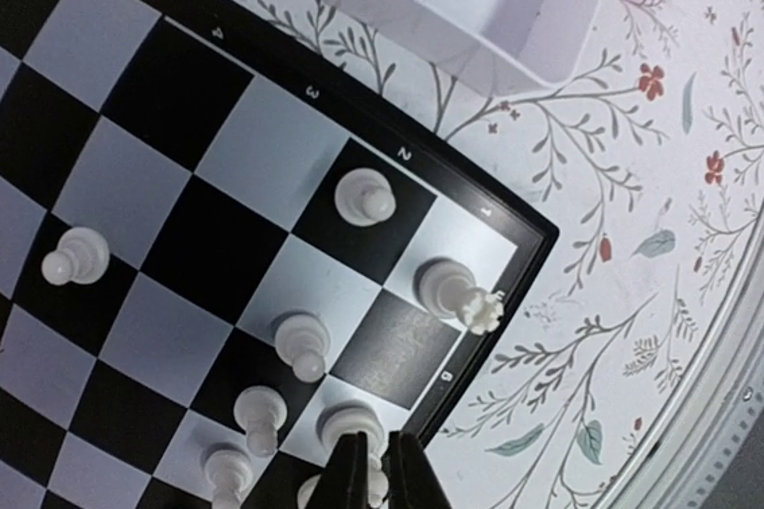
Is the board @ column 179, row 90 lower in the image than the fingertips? no
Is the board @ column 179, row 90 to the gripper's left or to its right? left
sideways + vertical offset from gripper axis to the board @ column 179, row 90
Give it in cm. left: 5, up: 7
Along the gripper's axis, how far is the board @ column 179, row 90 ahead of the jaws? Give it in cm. 5
